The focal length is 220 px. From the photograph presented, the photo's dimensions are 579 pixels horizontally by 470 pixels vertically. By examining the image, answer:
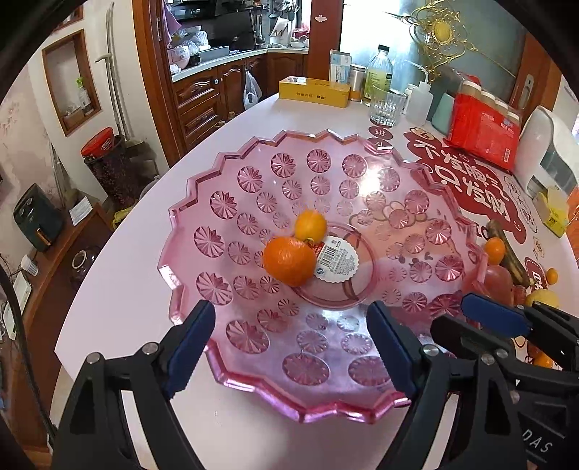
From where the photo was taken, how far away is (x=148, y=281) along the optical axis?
197 mm

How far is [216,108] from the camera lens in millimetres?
1280

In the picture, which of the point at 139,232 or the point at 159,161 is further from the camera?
the point at 159,161

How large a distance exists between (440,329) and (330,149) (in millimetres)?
220

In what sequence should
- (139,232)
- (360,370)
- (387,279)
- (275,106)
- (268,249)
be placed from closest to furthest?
(360,370) → (268,249) → (387,279) → (139,232) → (275,106)

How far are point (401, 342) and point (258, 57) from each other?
7.184ft

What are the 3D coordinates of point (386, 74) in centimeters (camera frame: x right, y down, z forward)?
(26.1, -45.3, 41.5)

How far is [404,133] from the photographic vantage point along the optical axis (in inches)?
16.55

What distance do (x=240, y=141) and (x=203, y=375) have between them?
1.151ft

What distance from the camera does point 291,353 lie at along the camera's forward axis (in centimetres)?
13.4

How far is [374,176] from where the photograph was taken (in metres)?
0.238

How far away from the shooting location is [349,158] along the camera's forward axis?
0.244m

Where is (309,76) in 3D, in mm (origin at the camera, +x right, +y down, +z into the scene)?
(68, -541, 562)

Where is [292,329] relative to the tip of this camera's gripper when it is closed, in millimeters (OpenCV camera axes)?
(3, 28, 28)

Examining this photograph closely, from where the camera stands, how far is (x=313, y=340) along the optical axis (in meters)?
0.151

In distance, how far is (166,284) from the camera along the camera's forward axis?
19.6 centimetres

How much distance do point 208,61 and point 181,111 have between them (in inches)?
17.31

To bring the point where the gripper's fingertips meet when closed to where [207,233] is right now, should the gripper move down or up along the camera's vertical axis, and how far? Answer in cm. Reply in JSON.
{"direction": "up", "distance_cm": 4.4}

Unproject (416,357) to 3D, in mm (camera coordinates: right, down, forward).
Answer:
(48, 42, 65)

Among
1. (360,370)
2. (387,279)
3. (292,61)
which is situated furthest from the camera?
(292,61)

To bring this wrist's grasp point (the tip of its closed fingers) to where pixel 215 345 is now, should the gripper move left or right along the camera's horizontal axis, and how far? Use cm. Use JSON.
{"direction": "left", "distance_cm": 4.0}

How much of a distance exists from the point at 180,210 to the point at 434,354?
189mm

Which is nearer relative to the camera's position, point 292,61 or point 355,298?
point 355,298

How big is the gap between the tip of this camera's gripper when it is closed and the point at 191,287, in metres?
0.064

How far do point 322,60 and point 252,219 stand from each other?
24.78 inches

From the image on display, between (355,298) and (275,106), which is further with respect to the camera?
(275,106)

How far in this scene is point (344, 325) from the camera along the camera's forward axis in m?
0.172
